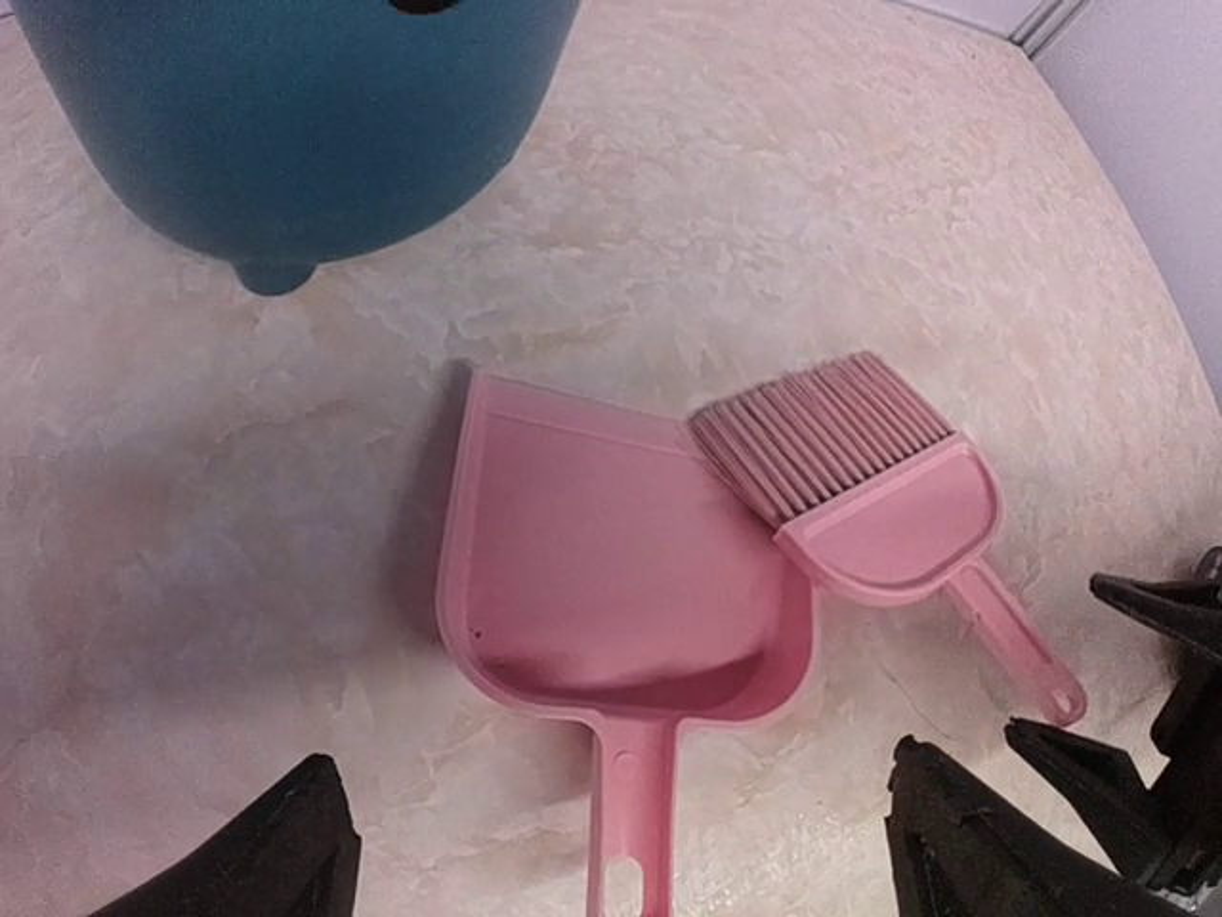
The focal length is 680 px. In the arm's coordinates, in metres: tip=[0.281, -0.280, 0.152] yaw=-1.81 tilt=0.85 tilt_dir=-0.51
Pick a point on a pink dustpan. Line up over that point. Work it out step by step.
Pink dustpan: at (617, 600)
Spot straight below the gripper: (502, 738)
Offset right in the picture ≈ 0.043 m
Offset up in the picture ≈ 0.052 m
Picture right, in the arm's axes = (cos(yaw), sin(yaw)) = (cos(-1.81), sin(-1.81)) = (-0.237, -0.972)
Picture up, in the arm's axes = (-sin(yaw), cos(yaw)) = (0.972, -0.237)
Move = offset right × picture right + offset up × picture up = 0.043 × (-0.237, -0.972) + 0.052 × (0.972, -0.237) = (0.040, -0.054) m
New position = tip + move = (0.281, -0.280) + (0.040, -0.054) = (0.321, -0.334) m
Distance to move = √(0.040² + (-0.054)²) = 0.067 m
Lined up before the move (within 0.02 m)? 0.067 ≥ 0.02, so no
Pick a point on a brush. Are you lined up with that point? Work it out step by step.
Brush: at (881, 497)
Spot straight below the gripper: (502, 738)
Offset right in the picture ≈ 0.143 m
Offset up in the picture ≈ 0.088 m
Picture right, in the arm's axes = (cos(yaw), sin(yaw)) = (cos(-1.81), sin(-1.81)) = (-0.237, -0.972)
Picture up, in the arm's axes = (-sin(yaw), cos(yaw)) = (0.972, -0.237)
Move = offset right × picture right + offset up × picture up = 0.143 × (-0.237, -0.972) + 0.088 × (0.972, -0.237) = (0.052, -0.160) m
New position = tip + move = (0.281, -0.280) + (0.052, -0.160) = (0.333, -0.440) m
Distance to move = √(0.052² + (-0.160)²) = 0.168 m
Lined up (within 0.02 m)? 0.168 ≥ 0.02, so no
